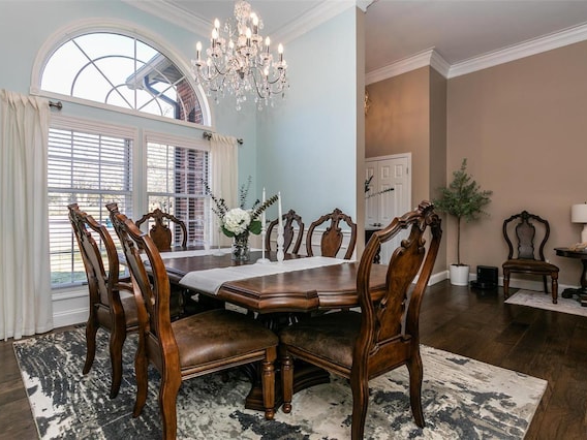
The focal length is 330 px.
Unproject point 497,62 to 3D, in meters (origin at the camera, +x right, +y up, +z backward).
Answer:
(3.13, 2.41, -4.98)

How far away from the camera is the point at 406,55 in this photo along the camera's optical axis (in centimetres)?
500

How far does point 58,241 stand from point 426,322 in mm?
3738

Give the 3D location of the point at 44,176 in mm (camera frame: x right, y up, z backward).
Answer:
(-2269, 401, -3099)

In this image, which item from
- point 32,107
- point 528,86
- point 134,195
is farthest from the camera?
point 528,86

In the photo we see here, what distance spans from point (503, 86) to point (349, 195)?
11.3ft

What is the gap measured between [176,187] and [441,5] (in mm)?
3794

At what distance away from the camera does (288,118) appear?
169 inches

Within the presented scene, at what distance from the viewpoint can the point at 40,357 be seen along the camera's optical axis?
8.29 ft

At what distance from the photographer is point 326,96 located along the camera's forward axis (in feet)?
12.4

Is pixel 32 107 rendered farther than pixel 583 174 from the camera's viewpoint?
No

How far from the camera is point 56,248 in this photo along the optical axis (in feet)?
10.8

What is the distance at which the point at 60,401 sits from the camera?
1933mm

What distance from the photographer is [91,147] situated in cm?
345

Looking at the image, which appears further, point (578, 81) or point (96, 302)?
point (578, 81)

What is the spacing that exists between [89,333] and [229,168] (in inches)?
105

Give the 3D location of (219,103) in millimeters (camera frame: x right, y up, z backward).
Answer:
(-981, 1551, -4453)

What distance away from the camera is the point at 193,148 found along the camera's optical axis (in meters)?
4.21

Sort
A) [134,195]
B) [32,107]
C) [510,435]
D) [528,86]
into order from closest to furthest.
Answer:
[510,435]
[32,107]
[134,195]
[528,86]

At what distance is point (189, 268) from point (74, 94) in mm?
2533

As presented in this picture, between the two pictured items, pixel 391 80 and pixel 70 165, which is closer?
pixel 70 165

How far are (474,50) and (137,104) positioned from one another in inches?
187

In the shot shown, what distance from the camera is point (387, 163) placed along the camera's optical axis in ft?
18.1
